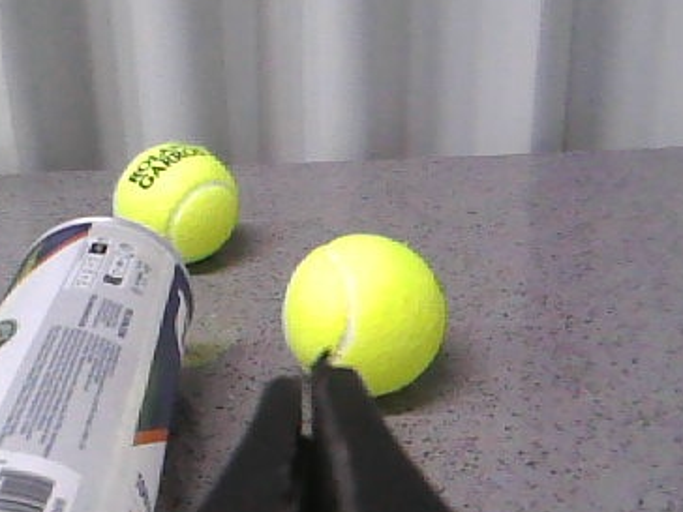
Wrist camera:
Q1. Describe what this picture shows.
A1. Two yellow-green balls and a printed cylindrical can lie on a speckled grey surface, with a dark gripper at the bottom and a pale ridged backdrop behind.

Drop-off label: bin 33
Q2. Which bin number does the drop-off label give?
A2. Bin 33

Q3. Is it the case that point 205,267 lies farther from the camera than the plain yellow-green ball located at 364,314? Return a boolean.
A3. True

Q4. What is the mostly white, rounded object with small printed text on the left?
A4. It is a cylindrical can lying on its side.

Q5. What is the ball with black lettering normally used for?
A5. It is normally used for playing tennis.

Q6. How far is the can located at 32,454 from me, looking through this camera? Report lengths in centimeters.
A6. 24.5

